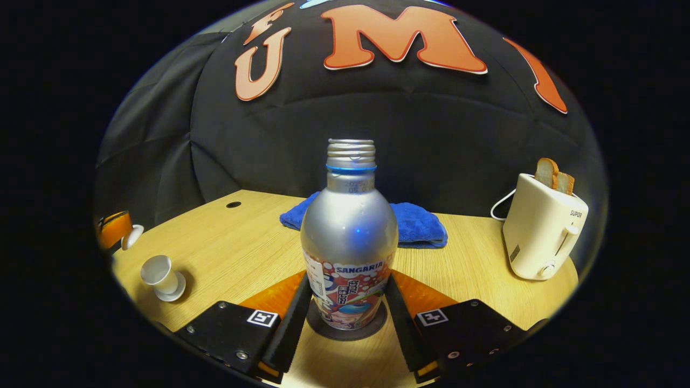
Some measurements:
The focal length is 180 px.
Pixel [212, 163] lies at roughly 58.3 centimetres from the camera.
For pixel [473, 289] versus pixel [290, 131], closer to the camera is pixel [473, 289].
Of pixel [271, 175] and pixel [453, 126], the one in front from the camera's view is pixel [453, 126].
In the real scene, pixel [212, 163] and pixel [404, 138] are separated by 75.8 centimetres, point to point.
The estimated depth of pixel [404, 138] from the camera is 33.0 centimetres.
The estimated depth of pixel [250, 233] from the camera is 34.0 centimetres.
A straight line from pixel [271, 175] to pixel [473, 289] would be 61.1 centimetres long.
